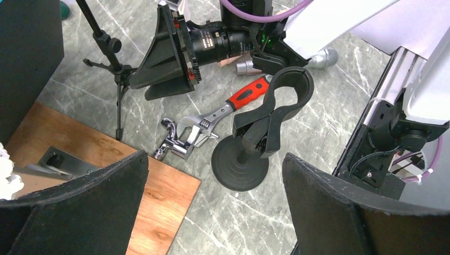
If the gripper's shell got scuffed by the red-handled wrench at <250, 92>, which side, right or left in the camera's view, would the scuff least likely be on? left
Would you disagree or agree with calling it a mistake to say the red-handled wrench at <250, 92> is left of the gripper from the camera's view? agree
